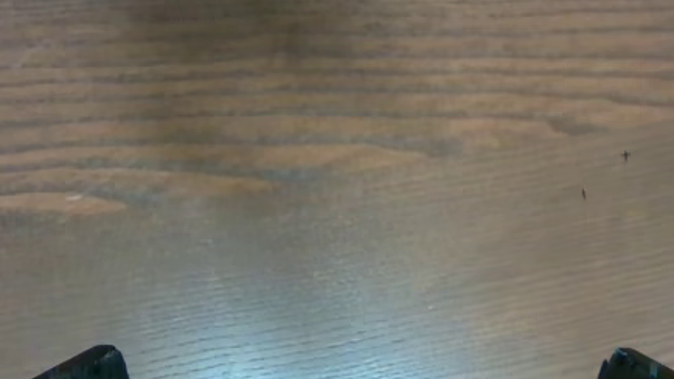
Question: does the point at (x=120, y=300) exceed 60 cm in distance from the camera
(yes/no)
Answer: No.

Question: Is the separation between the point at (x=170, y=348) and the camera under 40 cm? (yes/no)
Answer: Yes.

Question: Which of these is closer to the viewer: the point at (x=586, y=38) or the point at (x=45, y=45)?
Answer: point at (x=45, y=45)

